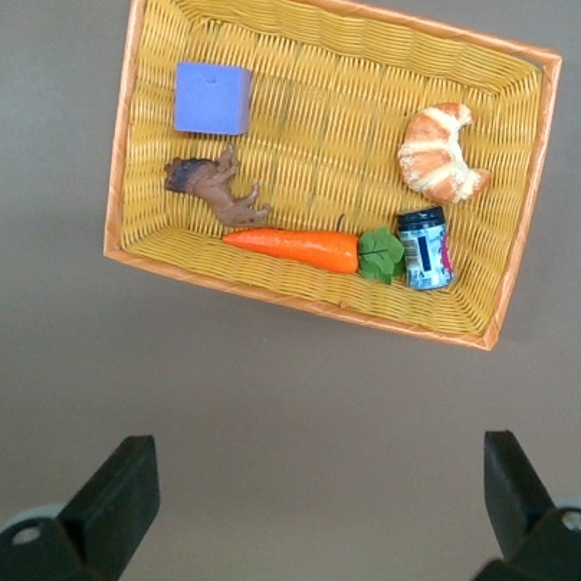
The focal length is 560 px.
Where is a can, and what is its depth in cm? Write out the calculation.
Position in the image: (424, 248)
Endpoints: (419, 210), (431, 289)
Size in the image = √((431 - 419)² + (289 - 210)²) = 80 px
True size ≈ 7.7 cm
Distance from the camera = focal length × true size / size in the image = 560 × 7.7 / 80 = 53.9 cm
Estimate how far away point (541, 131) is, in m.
0.508
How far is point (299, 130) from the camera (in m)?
0.569
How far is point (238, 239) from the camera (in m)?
0.572
